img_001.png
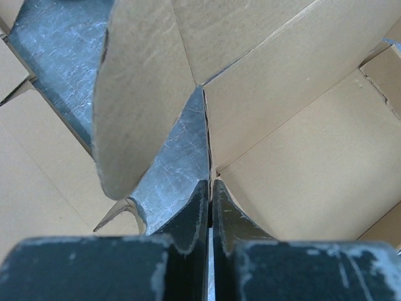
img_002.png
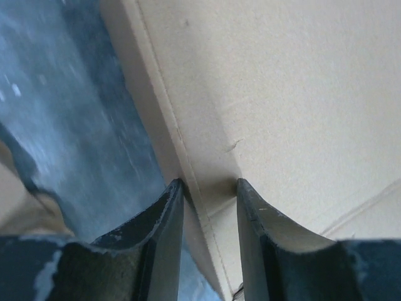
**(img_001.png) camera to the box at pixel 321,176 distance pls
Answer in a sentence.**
The estimated depth of the box at pixel 321,176 from the camera is 347 mm.

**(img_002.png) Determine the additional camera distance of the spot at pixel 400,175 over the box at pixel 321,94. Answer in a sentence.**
The depth of the spot at pixel 400,175 minus the depth of the box at pixel 321,94 comes out to 51 mm.

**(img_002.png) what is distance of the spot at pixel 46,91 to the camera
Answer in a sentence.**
Seen from the camera, the spot at pixel 46,91 lies at a depth of 153 mm.

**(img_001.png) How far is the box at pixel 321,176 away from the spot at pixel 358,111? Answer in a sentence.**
The direct distance between the box at pixel 321,176 and the spot at pixel 358,111 works out to 102 mm.

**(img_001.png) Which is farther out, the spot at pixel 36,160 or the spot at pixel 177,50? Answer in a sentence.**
For the spot at pixel 36,160 versus the spot at pixel 177,50, the deeper object is the spot at pixel 36,160.

